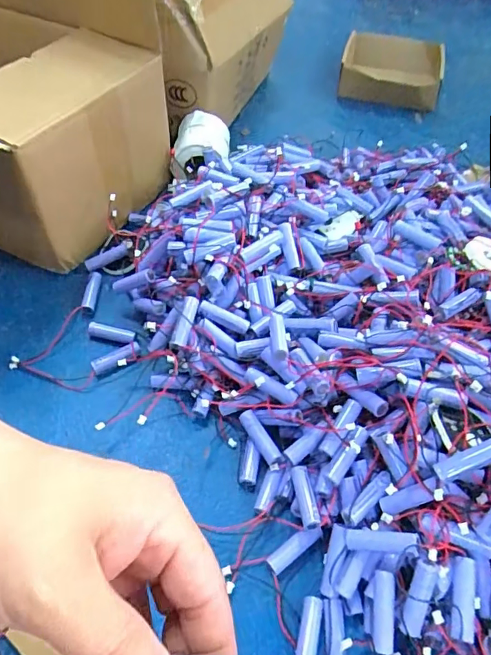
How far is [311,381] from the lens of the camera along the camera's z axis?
39.3cm

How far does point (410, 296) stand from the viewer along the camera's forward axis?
0.456 metres

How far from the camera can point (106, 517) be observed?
147mm

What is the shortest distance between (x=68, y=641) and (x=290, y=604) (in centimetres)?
27.5

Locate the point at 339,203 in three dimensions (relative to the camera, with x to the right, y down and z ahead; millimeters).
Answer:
(109, -143, 561)

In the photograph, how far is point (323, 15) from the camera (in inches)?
47.15

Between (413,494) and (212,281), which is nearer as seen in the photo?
(413,494)

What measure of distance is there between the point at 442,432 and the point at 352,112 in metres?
0.641

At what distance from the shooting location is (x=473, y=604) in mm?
324

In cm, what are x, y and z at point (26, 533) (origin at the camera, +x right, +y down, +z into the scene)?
(-6.1, 5.7, 13.4)

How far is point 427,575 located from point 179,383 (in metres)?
0.257

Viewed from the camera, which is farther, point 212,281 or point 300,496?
point 212,281

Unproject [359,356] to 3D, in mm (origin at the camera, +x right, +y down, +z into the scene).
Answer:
(96, 24, 406)

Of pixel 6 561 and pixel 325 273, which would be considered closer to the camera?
pixel 6 561

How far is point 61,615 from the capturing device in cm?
12.8

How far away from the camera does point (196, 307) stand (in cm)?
44.9

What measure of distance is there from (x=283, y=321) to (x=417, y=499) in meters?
0.183

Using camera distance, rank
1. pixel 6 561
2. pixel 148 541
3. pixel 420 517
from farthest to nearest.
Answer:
pixel 420 517
pixel 148 541
pixel 6 561

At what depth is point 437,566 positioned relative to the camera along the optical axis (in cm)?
32.4

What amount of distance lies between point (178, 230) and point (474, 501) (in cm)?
35.0

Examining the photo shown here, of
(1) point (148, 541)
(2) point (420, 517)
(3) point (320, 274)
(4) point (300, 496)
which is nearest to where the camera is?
(1) point (148, 541)

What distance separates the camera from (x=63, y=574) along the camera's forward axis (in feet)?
0.430
